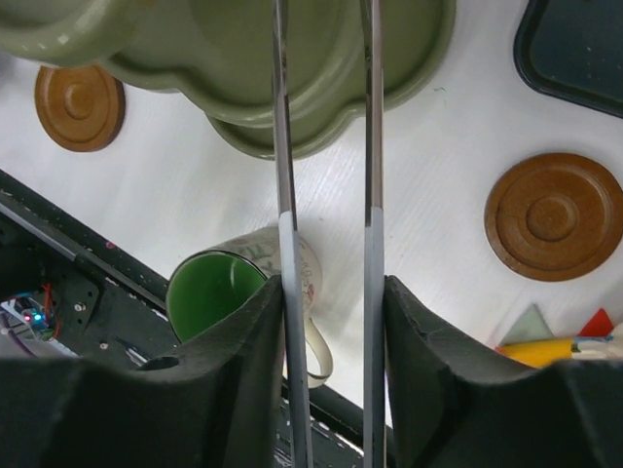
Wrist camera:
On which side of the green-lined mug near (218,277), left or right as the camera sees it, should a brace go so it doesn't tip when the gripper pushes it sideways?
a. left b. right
a.
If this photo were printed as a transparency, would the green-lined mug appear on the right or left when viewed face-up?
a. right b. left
b.
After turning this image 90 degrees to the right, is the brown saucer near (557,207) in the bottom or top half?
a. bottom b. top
a.
